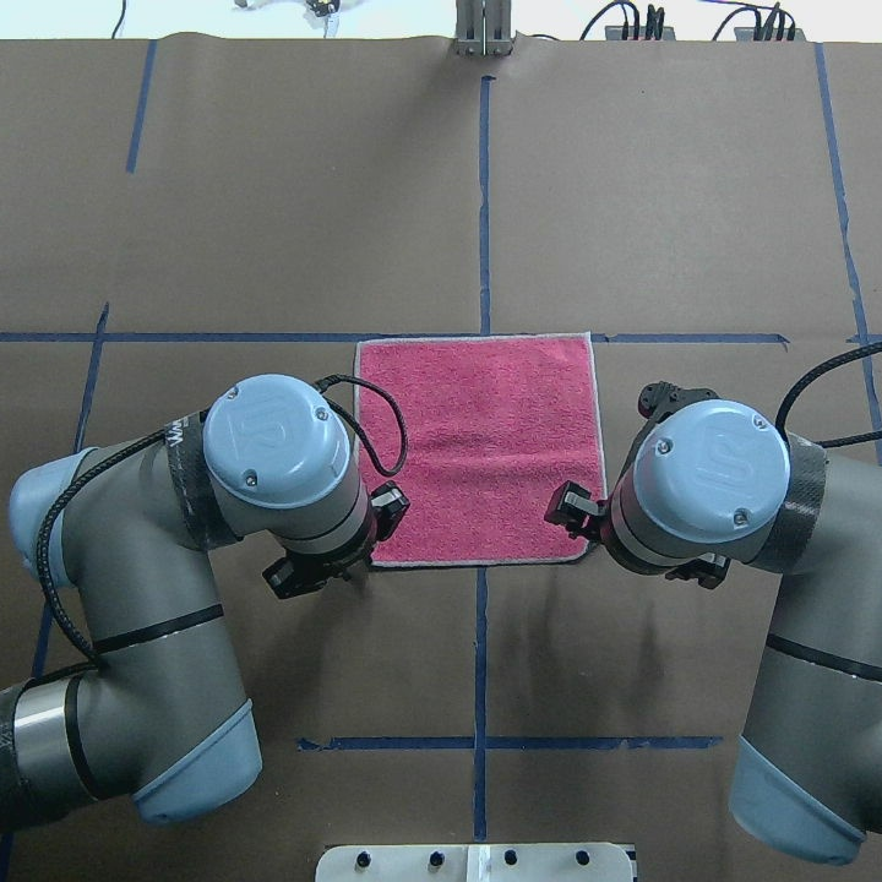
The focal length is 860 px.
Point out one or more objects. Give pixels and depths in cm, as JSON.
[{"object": "aluminium frame post", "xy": [482, 27], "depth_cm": 98.9}]
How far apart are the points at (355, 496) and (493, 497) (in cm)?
26.5
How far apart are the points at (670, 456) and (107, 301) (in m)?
0.694
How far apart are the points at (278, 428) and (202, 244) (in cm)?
53.6
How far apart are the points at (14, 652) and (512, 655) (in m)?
0.454
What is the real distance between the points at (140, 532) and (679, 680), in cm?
49.6
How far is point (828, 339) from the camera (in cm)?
90.0
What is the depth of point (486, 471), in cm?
83.8
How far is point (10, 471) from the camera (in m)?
0.839
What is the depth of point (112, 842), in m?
0.724
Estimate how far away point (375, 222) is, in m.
0.946
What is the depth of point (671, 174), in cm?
97.4
